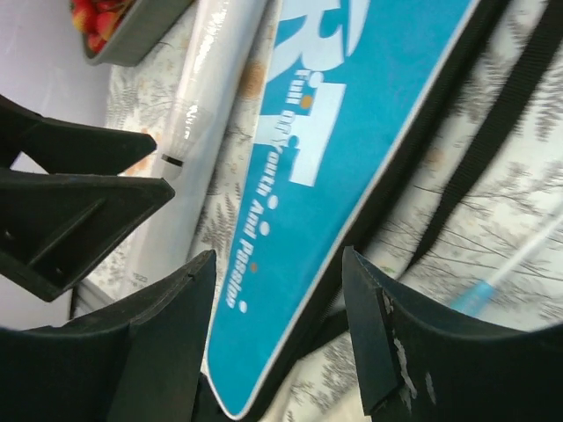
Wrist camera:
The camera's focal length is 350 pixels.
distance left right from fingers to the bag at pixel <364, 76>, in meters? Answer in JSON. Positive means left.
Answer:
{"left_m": -0.061}
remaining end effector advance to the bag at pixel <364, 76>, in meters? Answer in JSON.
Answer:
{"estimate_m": 0.156}
